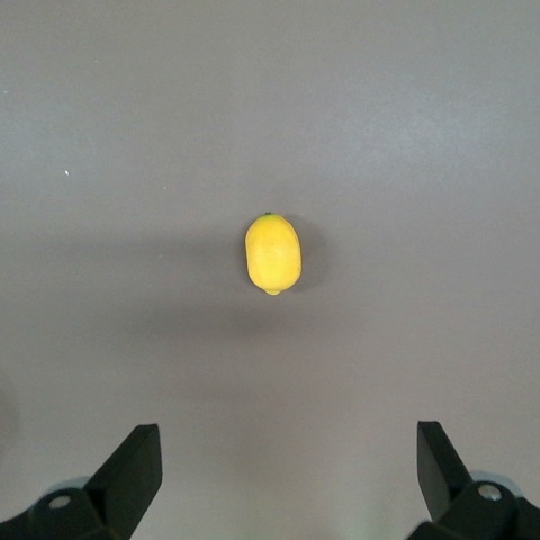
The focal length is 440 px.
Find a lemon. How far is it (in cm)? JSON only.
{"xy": [271, 239], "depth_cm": 46.5}
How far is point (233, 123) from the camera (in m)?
0.496
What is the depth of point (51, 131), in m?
0.506
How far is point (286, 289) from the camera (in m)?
0.537
